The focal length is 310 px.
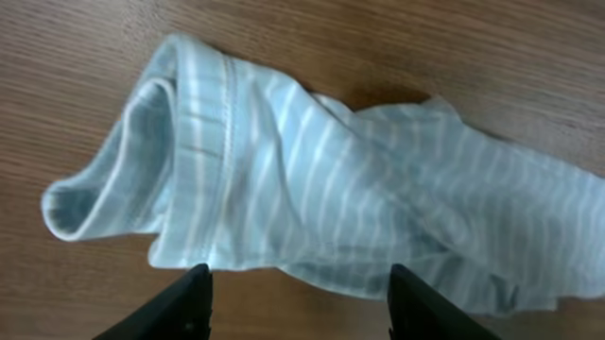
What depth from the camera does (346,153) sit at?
0.140 metres

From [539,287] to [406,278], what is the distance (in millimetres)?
170

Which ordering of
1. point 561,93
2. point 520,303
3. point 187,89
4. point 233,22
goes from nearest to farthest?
point 187,89
point 233,22
point 561,93
point 520,303

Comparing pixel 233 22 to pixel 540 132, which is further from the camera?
pixel 540 132

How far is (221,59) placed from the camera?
0.111 metres

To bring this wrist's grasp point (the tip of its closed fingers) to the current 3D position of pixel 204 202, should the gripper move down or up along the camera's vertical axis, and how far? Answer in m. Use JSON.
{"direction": "up", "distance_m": 0.021}

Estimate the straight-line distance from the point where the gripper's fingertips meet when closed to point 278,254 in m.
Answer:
0.054

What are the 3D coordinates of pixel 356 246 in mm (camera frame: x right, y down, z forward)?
(28, 40, 163)

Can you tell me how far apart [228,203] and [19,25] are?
0.111 m

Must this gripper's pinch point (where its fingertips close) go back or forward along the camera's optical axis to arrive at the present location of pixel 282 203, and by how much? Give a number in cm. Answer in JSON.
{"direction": "forward", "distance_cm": 4.5}

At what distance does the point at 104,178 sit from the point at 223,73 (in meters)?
0.068

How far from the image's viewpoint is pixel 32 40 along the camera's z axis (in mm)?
125

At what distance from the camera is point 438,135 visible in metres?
0.150

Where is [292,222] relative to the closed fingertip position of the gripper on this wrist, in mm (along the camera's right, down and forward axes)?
(-4, -9, 51)

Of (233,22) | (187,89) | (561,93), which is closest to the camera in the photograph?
(187,89)

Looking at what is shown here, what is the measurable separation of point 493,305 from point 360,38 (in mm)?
184

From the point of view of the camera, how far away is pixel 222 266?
0.135 metres

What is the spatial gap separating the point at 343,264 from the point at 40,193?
0.158 meters

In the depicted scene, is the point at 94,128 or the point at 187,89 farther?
the point at 94,128

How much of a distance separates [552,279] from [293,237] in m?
0.172

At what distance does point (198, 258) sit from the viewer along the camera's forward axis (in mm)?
127

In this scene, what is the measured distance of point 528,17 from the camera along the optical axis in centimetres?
14.2

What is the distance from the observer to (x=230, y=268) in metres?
0.137

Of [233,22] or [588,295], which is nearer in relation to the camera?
[233,22]

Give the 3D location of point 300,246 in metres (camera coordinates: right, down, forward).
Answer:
(-0.002, 0.038, 0.152)

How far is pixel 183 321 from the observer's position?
2.91 inches

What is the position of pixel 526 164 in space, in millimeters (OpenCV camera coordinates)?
(122, -3, 167)
